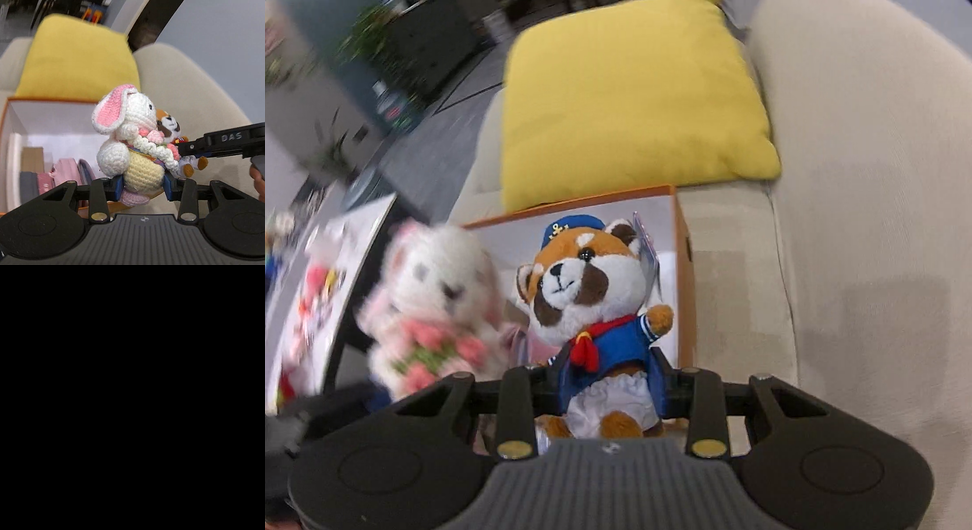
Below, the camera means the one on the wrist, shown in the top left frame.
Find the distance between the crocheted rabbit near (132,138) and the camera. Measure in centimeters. 12.1 cm
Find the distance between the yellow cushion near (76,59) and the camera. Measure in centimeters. 39.3 cm
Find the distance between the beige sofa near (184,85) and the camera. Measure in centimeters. 48.0 cm
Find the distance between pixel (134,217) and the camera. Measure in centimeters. 6.0 cm
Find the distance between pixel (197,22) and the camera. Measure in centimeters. 66.5 cm
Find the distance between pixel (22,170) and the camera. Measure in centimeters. 20.3 cm
